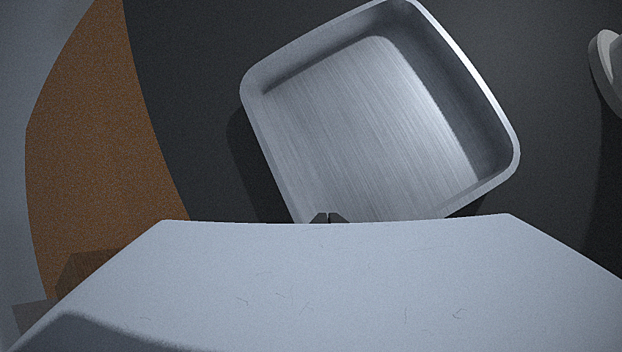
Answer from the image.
**What's the camera depth reading for the tray at (378, 119), in cm? Answer in a sentence.**
The tray at (378, 119) sits 16.8 centimetres from the camera.

**What's the camera depth reading for point (92, 236), in cm? Answer in a sentence.**
Point (92, 236) sits 155.2 centimetres from the camera.

**What's the camera depth reading for point (174, 124), in cm? Answer in a sentence.**
Point (174, 124) sits 22.3 centimetres from the camera.

**What's the camera depth reading for point (440, 43), in cm? Answer in a sentence.**
Point (440, 43) sits 14.3 centimetres from the camera.

**What's the camera depth reading for point (429, 171), in cm? Answer in a sentence.**
Point (429, 171) sits 15.5 centimetres from the camera.

**What's the camera depth reading for point (208, 92), in cm? Answer in a sentence.**
Point (208, 92) sits 21.4 centimetres from the camera.

**Along the viewing direction, how far away is point (390, 37), in cm? Answer in a sentence.**
Along the camera's viewing axis, point (390, 37) is 17.0 centimetres out.

**How far is point (139, 174) from where the picture was taken, in cm? Answer in a sentence.**
The scene depth at point (139, 174) is 139.9 centimetres.

